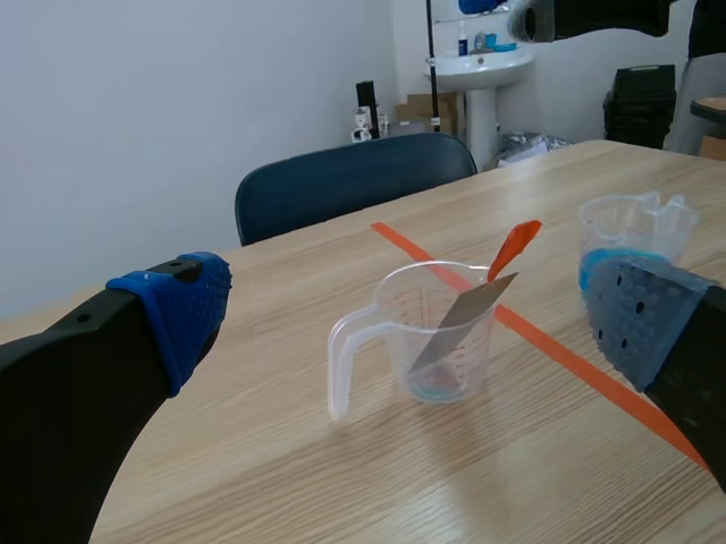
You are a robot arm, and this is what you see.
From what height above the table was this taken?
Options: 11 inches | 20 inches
11 inches
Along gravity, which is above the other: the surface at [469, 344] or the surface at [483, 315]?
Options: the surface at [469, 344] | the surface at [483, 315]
the surface at [483, 315]
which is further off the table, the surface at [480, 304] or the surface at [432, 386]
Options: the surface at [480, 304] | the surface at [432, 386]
the surface at [480, 304]
